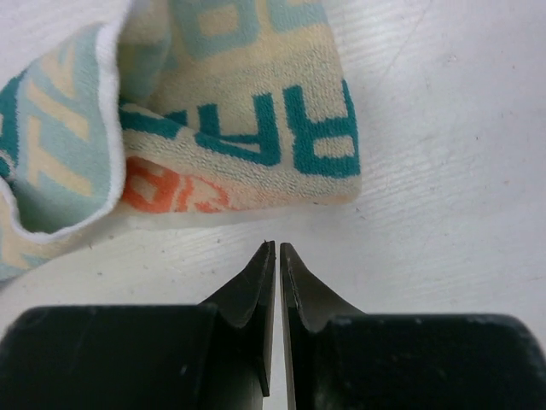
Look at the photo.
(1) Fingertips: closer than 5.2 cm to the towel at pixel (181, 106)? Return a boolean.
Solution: False
